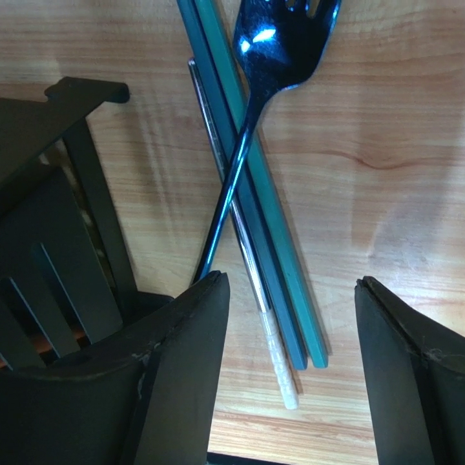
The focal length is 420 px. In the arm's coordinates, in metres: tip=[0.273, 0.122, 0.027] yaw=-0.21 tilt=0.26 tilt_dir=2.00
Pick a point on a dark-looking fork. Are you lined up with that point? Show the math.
Dark-looking fork: pixel (281, 43)
Going straight down, the gripper lands at: (295, 254)
Error right in the picture ≈ -0.002 m
Error up in the picture ≈ 0.077 m
Picture right, in the arm's axes = (cos(yaw), sin(yaw)) = (cos(-0.21), sin(-0.21)) = (0.978, -0.208)
Picture up, in the arm's axes = (-sin(yaw), cos(yaw)) = (0.208, 0.978)
Move = error right × picture right + error up × picture up = -0.002 × (0.978, -0.208) + 0.077 × (0.208, 0.978) = (0.014, 0.076) m
Target = tip + move = (0.273, 0.122) + (0.014, 0.076) = (0.287, 0.198) m
Distance to move = √(0.014² + 0.076²) = 0.077 m
Lined up (within 0.02 m)? 0.077 ≥ 0.02, so no
